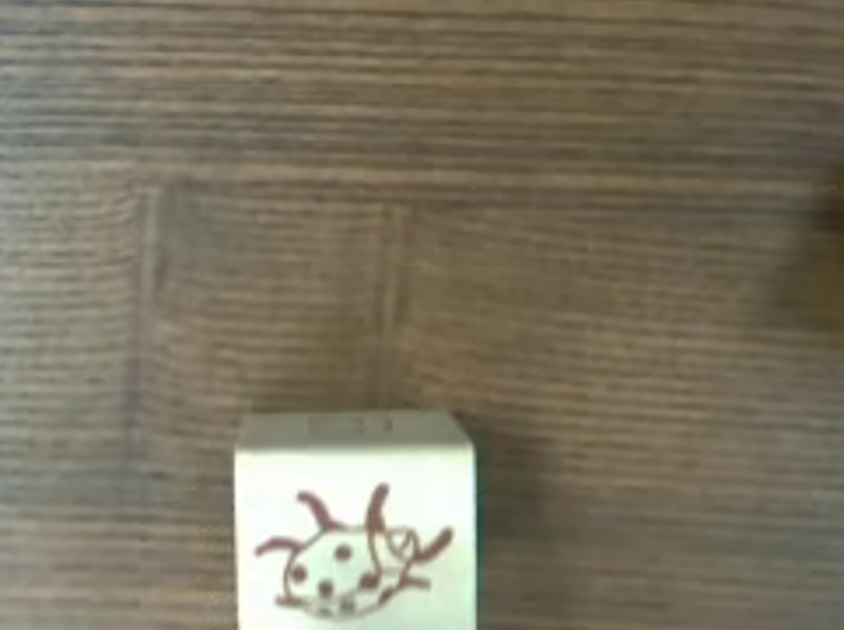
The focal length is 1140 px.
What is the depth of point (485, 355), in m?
0.173
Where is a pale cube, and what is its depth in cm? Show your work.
Pixel: (351, 481)
Edges: (236, 544), (474, 544)
Span in pixels = 474 - 236 = 238 px
Actual span ≈ 3.0 cm
Depth = focal length × actual span / span in pixels = 1140 × 3.0 / 238 = 14.4 cm
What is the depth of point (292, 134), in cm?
16.9
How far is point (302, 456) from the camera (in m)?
0.143
